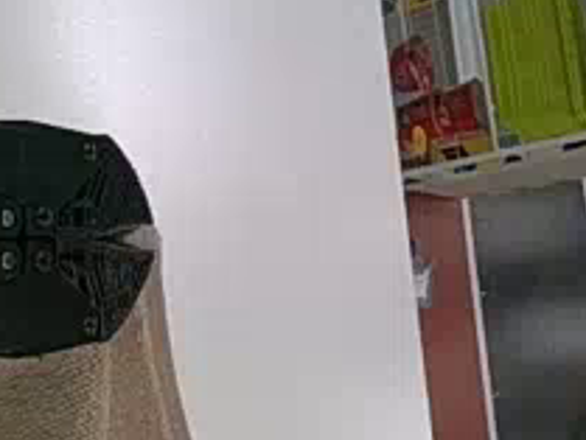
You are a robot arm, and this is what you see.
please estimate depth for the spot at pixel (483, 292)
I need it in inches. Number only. 122.4
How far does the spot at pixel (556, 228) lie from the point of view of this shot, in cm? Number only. 469.2
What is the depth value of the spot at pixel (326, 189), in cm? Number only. 42.2
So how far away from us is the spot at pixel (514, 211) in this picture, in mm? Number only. 3819
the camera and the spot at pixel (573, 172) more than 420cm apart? No.
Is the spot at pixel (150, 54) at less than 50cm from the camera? Yes.
